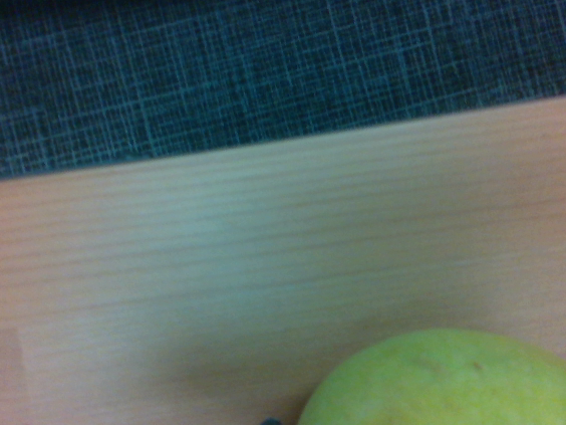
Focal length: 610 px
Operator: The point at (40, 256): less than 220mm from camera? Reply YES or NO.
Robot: YES
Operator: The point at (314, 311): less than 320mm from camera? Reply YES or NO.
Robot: YES
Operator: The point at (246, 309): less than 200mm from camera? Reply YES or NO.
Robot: YES
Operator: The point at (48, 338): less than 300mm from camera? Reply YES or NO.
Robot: YES
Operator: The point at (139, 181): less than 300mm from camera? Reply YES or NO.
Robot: YES
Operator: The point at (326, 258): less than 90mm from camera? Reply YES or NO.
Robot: NO
